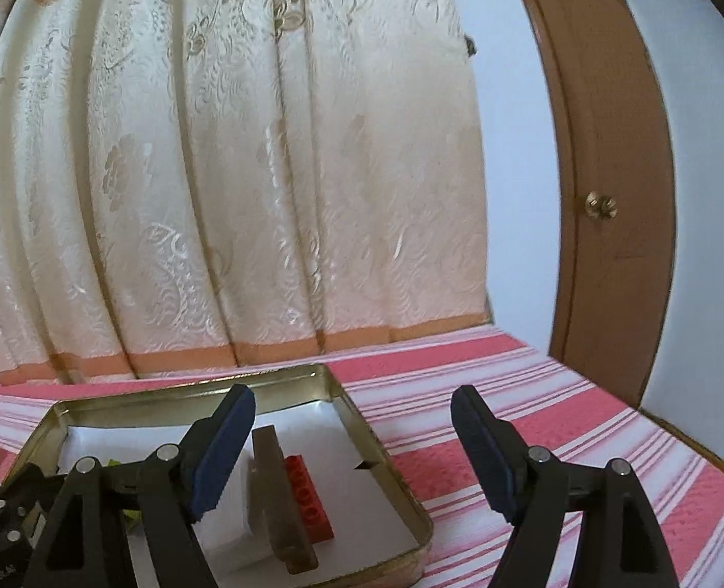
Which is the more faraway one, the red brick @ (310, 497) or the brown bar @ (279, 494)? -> the red brick
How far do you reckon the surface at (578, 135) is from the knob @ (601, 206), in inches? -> about 6.5 in
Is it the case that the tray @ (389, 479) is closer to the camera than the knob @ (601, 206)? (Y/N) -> Y
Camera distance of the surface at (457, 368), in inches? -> about 13.9 in
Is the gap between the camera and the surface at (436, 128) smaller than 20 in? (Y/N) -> Y
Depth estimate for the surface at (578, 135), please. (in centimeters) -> about 50.5 cm
